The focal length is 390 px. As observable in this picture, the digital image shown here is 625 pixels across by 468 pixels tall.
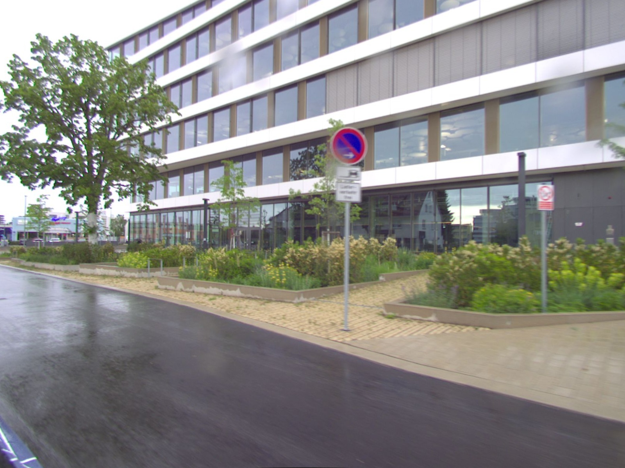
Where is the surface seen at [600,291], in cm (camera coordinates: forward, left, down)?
(811, -591, 114)

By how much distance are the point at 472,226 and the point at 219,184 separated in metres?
19.2

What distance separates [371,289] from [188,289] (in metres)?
5.36

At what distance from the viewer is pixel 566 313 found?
257 inches

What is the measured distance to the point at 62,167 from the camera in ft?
79.3

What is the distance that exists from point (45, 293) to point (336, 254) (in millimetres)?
9188

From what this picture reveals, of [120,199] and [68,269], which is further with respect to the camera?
[120,199]

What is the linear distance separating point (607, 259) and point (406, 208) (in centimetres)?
580

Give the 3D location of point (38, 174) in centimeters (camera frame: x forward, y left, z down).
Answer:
(2213, 1578, -331)

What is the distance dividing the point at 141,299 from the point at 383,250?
10.7 m

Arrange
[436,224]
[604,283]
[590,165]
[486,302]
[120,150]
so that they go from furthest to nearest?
[120,150] → [436,224] → [590,165] → [604,283] → [486,302]

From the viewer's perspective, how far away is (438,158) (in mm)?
24147

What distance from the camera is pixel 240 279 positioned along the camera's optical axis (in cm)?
1080

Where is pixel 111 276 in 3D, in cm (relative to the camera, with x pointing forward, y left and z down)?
(1745, 909, 186)

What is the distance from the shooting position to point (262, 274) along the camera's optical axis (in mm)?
11283

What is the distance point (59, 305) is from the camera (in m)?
9.45

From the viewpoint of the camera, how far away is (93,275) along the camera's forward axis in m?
18.5

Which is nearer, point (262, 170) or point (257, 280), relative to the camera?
point (257, 280)

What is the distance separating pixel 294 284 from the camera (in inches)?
393

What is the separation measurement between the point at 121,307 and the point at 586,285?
16466 mm

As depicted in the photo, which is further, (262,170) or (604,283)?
(262,170)

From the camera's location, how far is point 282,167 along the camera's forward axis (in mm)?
32812

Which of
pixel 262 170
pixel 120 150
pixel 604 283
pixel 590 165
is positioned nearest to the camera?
pixel 604 283
